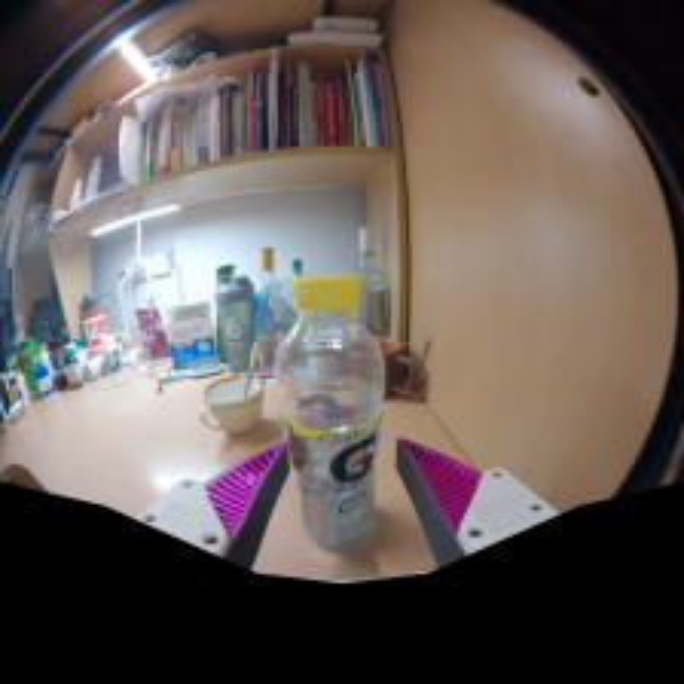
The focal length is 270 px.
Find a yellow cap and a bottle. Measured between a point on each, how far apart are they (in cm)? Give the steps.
Yellow cap: at (312, 294), depth ≈ 14.8 cm
Bottle: at (328, 367), depth ≈ 15.0 cm
Gap across the image ≈ 4.2 cm
Depth gap = 15.0 - 14.8 = 0.2 cm
Total distance = √(gap across the image² + depth gap²) = √(4.2² + 0.2²) = 4.2 cm
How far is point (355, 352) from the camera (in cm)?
15.7
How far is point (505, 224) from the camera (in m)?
0.216
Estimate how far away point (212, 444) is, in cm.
34.2
